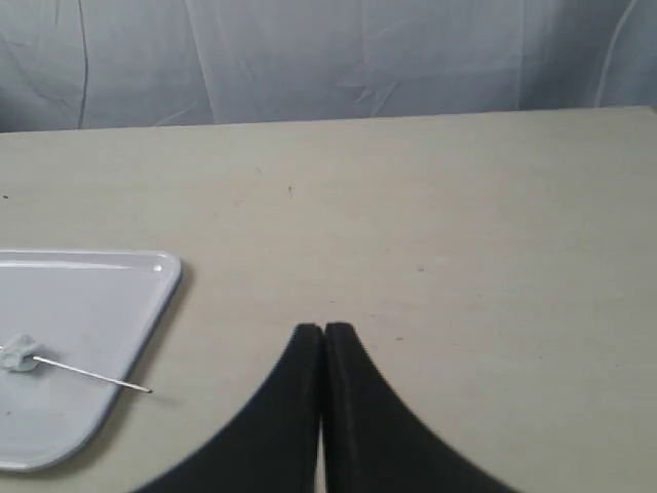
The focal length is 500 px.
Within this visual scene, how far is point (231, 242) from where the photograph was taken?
46.2 cm

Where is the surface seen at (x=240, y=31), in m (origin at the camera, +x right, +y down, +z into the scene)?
(-0.126, -0.285, 0.748)

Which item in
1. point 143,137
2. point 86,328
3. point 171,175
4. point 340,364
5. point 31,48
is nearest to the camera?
point 340,364

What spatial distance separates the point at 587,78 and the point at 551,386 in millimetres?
566

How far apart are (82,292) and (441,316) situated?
28.5 centimetres

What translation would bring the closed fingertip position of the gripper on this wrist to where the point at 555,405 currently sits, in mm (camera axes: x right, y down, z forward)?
(137, 75, 184)

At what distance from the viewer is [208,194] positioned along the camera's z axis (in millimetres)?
540

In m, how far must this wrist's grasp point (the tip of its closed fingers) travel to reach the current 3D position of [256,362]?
0.237

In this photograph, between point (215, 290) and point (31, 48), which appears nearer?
point (215, 290)

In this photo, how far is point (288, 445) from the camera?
69mm

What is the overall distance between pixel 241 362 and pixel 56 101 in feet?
2.309

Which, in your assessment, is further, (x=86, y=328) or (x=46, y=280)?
(x=46, y=280)

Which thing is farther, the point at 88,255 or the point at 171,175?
the point at 171,175

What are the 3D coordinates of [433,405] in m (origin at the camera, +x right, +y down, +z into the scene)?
(0.065, 0.109, 0.309)

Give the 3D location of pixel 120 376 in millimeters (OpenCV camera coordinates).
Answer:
(-133, 98, 330)

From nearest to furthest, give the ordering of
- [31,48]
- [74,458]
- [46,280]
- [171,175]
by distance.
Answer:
[74,458], [46,280], [171,175], [31,48]

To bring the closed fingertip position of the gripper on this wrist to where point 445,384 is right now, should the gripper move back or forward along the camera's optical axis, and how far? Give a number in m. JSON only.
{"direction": "forward", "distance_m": 0.200}

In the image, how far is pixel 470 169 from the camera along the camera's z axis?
547 mm

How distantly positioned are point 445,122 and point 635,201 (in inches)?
9.82

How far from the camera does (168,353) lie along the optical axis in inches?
14.01

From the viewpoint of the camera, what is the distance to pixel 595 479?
26.6cm

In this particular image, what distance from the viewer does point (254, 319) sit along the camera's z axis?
378mm

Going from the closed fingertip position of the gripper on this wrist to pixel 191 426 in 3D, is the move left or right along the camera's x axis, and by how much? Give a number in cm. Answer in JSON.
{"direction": "left", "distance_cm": 8.0}

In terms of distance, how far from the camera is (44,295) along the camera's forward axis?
413 mm

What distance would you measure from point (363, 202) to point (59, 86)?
61.1 centimetres

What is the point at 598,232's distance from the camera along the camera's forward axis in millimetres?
440

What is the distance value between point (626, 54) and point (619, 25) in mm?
45
